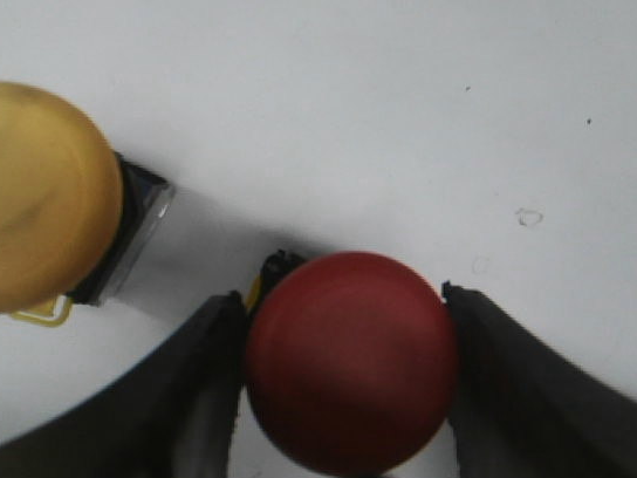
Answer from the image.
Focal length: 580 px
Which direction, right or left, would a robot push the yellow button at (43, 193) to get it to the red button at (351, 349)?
right
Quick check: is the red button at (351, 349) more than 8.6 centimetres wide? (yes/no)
no
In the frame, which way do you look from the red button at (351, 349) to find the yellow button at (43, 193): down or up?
up
